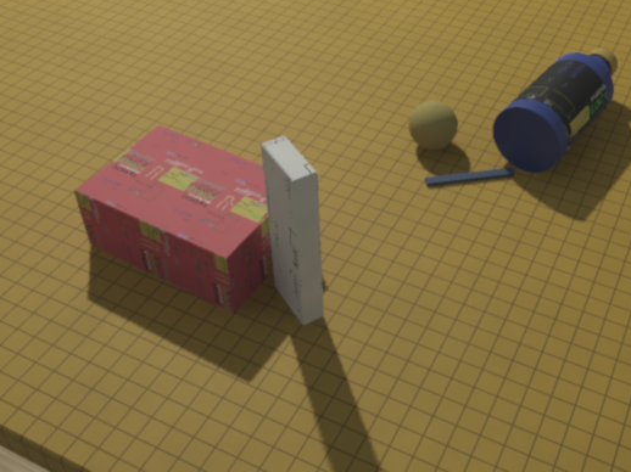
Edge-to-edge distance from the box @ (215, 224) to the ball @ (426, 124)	13 cm
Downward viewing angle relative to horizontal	45°
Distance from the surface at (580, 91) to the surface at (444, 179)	14 cm
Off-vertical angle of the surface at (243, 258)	0°
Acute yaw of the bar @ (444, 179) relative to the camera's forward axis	84°
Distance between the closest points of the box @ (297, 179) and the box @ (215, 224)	1 cm
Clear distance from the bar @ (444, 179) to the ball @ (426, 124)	3 cm
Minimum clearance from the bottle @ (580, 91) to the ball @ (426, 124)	3 cm
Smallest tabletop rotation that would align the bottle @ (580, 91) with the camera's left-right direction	50°
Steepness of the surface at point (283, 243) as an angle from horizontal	90°
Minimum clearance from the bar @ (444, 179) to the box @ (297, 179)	15 cm
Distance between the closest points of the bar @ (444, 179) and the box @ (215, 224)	11 cm
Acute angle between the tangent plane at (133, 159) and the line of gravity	90°
